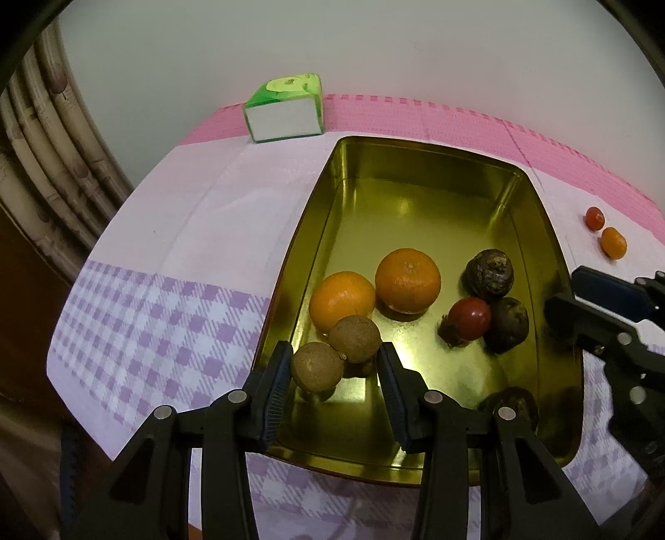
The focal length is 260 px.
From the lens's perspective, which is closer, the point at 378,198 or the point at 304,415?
the point at 304,415

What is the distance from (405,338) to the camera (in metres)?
0.155

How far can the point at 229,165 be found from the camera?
0.279 m

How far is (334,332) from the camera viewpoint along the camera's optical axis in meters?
0.118

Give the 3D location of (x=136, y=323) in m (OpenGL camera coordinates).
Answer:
(-0.173, -0.037, -0.173)

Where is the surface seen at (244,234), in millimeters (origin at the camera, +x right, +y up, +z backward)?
(-78, 40, -211)

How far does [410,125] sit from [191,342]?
1.210 ft

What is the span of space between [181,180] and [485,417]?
1.235 feet

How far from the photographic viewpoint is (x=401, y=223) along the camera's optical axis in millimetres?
203

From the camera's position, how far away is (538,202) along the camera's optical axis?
0.489 feet

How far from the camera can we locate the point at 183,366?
153 mm

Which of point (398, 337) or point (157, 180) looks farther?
point (157, 180)

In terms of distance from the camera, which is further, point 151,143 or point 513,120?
point 151,143

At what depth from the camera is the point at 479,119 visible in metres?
0.316

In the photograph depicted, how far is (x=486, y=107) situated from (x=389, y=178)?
31.7 centimetres

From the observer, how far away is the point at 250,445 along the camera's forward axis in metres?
0.065

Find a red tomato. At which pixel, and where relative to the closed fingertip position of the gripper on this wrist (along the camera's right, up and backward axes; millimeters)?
(469, 317), offset (80, 13, -3)

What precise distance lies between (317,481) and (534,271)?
0.212m

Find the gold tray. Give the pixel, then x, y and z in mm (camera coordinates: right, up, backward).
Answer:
[552, 249], at (155, 23, -131)
